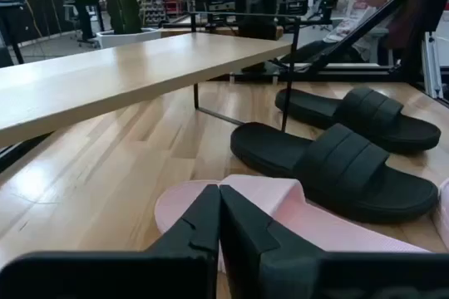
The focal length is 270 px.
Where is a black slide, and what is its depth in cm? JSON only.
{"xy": [374, 194], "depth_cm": 27.8}
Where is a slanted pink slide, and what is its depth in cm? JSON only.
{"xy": [333, 233], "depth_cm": 23.0}
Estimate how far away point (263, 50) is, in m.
0.33
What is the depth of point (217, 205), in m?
0.08
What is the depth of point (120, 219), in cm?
29.9
